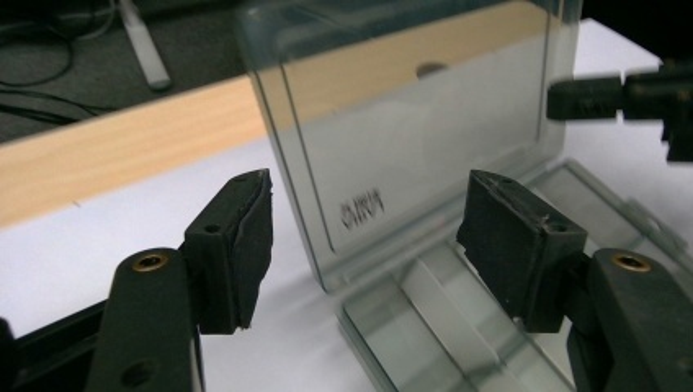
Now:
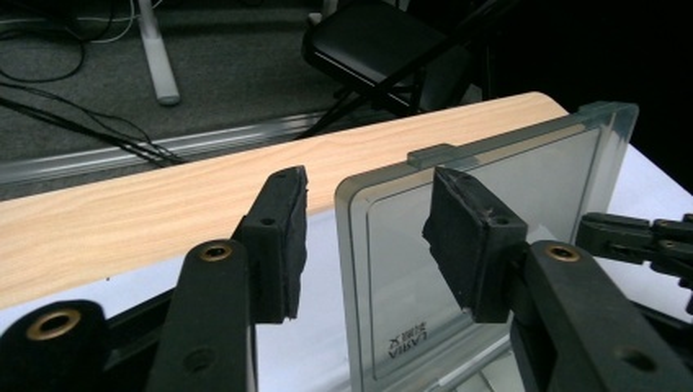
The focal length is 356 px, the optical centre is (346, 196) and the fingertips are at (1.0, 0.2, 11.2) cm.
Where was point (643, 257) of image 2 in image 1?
[614, 108]
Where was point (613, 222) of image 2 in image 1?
[579, 81]
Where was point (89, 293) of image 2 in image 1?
[60, 223]
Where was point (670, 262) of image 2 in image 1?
[643, 106]
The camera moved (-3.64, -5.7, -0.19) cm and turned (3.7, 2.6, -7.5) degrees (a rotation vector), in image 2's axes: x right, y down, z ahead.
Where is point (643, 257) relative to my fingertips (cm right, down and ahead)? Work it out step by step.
In image 1: (614, 108)
Lens distortion: small
With the camera's turn undone = (614, 108) rotated by (-3.7, -2.6, 7.5) degrees = (594, 167)
Shift in y = 167 − 257 = -90 px
Pixels from centre = 167 − 196 = -29 px
Depth = (focal length × move down − pixels from centre × move ahead) / shift = (356 × (-5.7) − (-29) × (-0.19)) / (-90) = (-2029.2 − 5.51) / (-90) = -2034.71 / (-90) = 22.6 cm
Right of the camera ≈ 19.0 cm
Down from the camera ≈ 3.9 cm
From the fingertips = (right, down, depth) − fingertips = (19.0, 3.9, 22.6) − (1.0, 0.2, 11.2) = (18.0, 3.7, 11.4) cm
Between the fingers? no
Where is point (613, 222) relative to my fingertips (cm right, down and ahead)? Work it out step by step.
In image 1: (579, 81)
Lens distortion: small
With the camera's turn undone = (579, 81) rotated by (-3.7, -2.6, 7.5) degrees = (564, 137)
Shift in y = 137 − 222 = -85 px
Pixels from centre = 137 − 196 = -59 px
Depth = (focal length × move down − pixels from centre × move ahead) / shift = (356 × (-5.7) − (-59) × (-0.19)) / (-85) = (-2029.2 − 11.21) / (-85) = -2040.41 / (-85) = 24.0 cm
Right of the camera ≈ 18.2 cm
Down from the camera ≈ 1.8 cm
From the fingertips = (right, down, depth) − fingertips = (18.2, 1.8, 24.0) − (1.0, 0.2, 11.2) = (17.2, 1.6, 12.8) cm
Between the fingers? no
